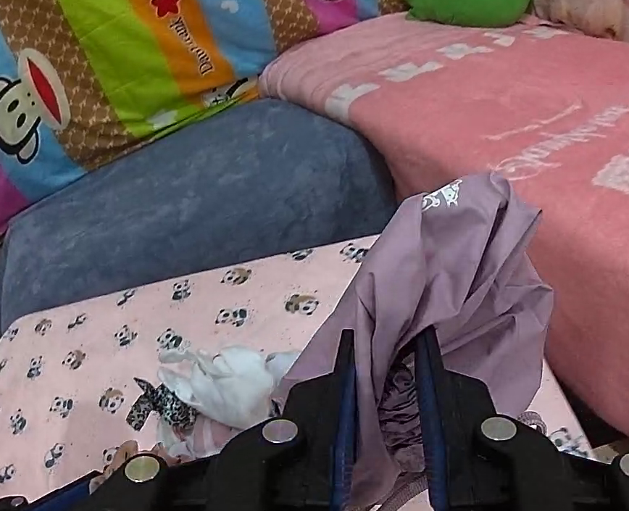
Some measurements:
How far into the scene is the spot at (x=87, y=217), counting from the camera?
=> 742 millimeters
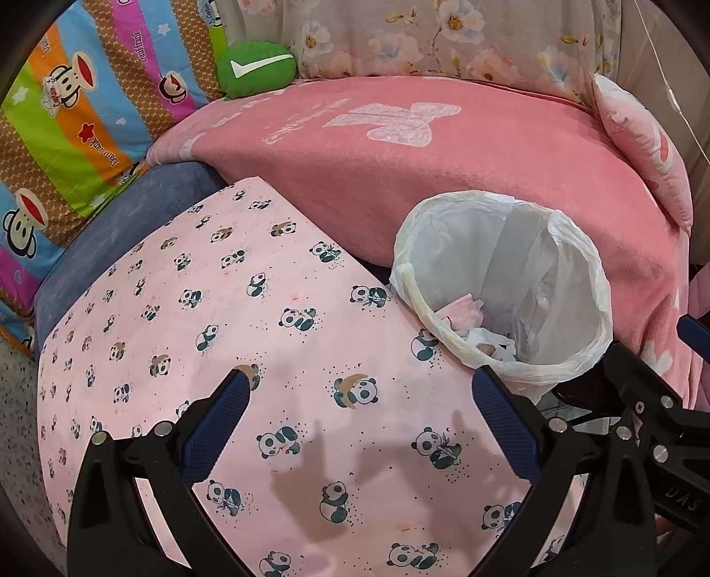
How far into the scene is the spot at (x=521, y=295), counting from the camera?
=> 374 millimeters
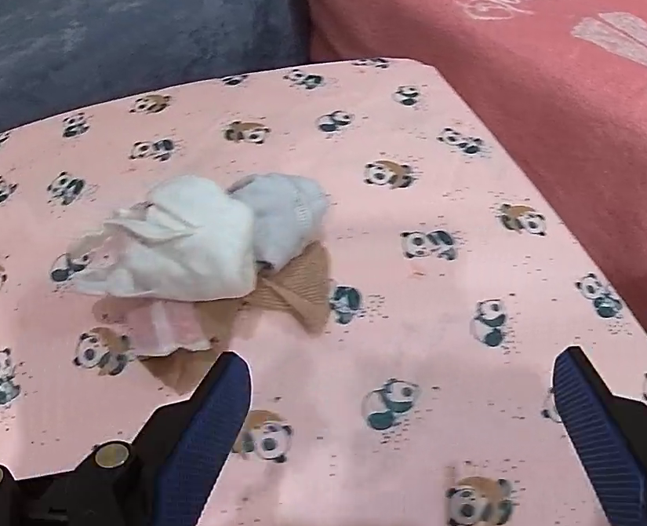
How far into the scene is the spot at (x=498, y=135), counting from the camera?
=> 469 millimeters
